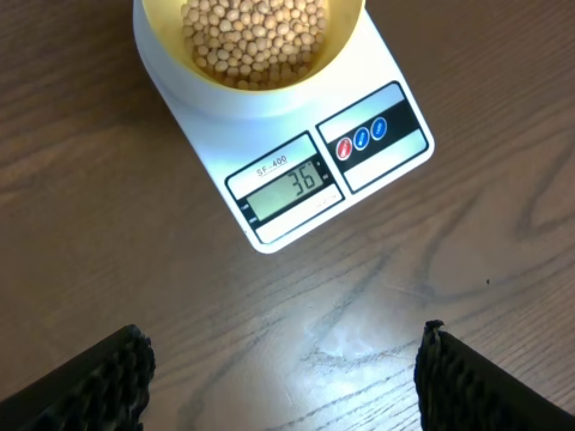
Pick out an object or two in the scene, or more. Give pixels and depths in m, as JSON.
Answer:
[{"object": "pale-yellow bowl", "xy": [336, 26], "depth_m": 0.235}, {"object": "white scale", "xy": [297, 168], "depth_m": 0.269}]

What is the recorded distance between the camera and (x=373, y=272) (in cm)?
29.4

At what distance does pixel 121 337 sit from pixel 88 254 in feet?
0.720

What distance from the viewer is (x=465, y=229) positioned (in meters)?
0.300

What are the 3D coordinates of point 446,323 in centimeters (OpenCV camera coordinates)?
(12.3, 8.4, 29.9)

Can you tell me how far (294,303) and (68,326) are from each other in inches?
6.42

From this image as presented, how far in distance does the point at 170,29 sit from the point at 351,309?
22.3 centimetres

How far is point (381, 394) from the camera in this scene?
0.970 ft

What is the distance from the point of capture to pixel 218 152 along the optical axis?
261mm

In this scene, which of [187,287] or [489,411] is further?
[187,287]

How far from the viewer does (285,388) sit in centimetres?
29.0

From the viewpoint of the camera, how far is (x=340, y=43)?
21.6 cm

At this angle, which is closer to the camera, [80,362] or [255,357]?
[80,362]

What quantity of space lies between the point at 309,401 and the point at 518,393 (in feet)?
0.830

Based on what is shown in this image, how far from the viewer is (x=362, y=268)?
0.963 ft

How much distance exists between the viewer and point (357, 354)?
11.58 inches

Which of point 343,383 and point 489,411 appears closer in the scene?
point 489,411

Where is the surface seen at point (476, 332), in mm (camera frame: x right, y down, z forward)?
(147, 91, 301)
